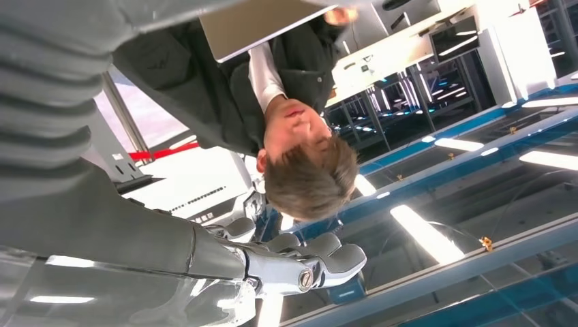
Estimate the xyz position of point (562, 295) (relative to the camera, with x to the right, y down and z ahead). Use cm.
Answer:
(169.9, 79.3, 180.5)

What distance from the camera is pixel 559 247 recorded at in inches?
79.52

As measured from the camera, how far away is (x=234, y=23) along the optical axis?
0.262 m

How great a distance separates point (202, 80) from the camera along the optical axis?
1.859 feet

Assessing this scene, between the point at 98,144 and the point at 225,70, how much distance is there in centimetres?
92.4

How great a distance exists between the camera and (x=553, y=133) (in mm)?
3487

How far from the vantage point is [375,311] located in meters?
2.214

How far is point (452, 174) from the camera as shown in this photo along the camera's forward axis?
3773 mm

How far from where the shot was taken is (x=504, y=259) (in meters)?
2.112

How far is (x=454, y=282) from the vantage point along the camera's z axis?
2.194 m

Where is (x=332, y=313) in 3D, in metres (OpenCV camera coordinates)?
(0.341, 1.108, 2.209)

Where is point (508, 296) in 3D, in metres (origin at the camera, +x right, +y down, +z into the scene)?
(1.460, 0.859, 1.926)

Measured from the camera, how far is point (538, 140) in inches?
139.67
